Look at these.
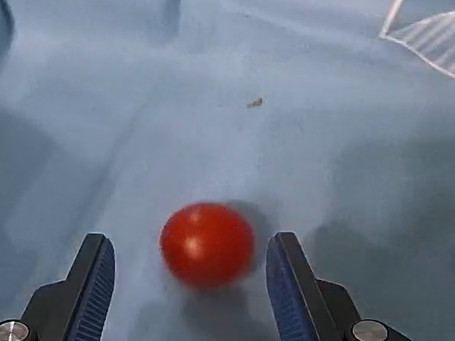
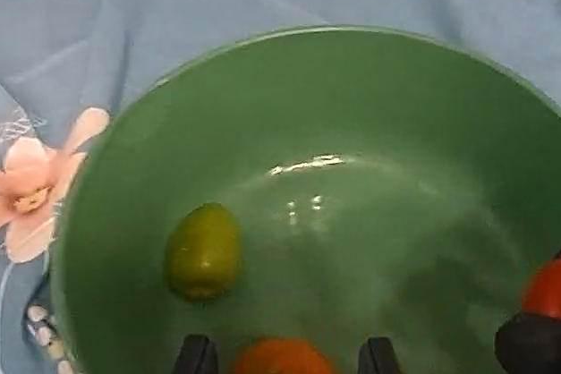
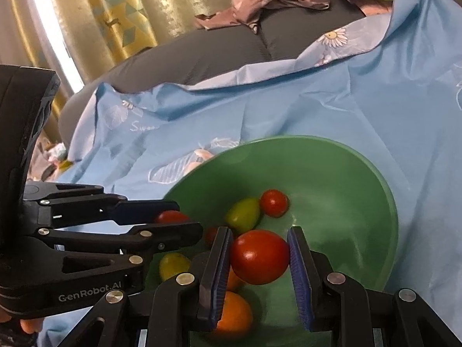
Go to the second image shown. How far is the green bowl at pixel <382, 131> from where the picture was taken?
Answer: 26.5 centimetres
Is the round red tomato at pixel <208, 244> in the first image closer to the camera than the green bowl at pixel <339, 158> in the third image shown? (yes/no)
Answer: Yes
